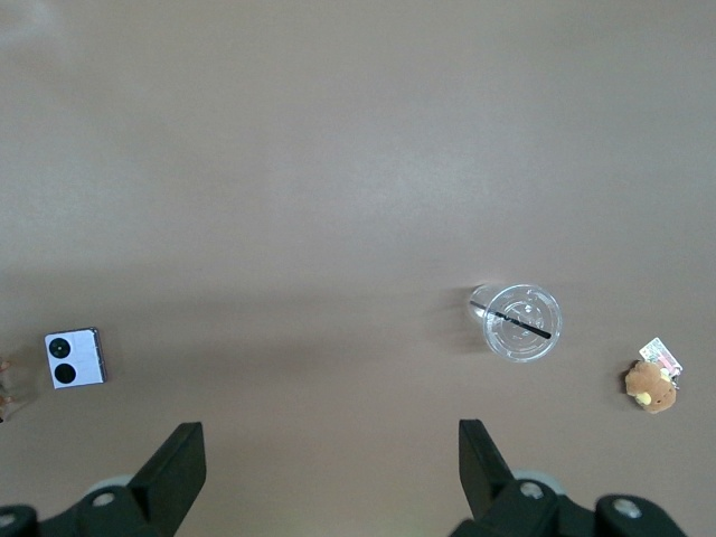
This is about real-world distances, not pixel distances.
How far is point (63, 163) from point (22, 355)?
303mm

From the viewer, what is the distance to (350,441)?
0.688 m

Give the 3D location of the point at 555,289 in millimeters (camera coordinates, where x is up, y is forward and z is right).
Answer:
(-29, 667, 301)

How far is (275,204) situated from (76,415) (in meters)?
0.461

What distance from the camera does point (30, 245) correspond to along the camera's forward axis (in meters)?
0.650

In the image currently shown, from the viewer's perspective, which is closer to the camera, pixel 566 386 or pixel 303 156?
pixel 303 156

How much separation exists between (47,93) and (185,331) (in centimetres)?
40.2

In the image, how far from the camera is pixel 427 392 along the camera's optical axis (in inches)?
26.82

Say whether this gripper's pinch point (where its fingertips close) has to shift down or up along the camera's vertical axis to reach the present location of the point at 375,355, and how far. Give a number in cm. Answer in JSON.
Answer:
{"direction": "down", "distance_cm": 7.2}

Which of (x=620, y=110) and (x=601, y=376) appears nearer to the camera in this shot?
(x=620, y=110)

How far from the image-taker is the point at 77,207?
645mm

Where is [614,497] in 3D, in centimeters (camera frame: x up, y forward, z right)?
(-5.2, 9.9, 5.8)

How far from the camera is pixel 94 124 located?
24.93 inches

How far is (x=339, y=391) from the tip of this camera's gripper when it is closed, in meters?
0.532

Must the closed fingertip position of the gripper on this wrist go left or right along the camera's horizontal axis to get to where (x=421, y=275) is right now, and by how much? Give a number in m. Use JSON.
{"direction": "right", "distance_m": 0.103}

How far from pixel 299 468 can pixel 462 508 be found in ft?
0.902

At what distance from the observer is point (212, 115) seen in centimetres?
63.4

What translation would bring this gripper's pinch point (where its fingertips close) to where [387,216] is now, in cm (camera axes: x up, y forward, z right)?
(14.1, 48.9, 5.1)

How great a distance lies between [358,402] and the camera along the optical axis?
0.681 m

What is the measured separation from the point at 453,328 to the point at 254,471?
39.2 cm

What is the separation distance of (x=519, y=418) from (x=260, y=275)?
18.43 inches

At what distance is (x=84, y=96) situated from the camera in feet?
2.064

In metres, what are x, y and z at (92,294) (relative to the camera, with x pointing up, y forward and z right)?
(-0.038, 0.659, -0.412)

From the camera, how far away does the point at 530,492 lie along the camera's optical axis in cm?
10.2
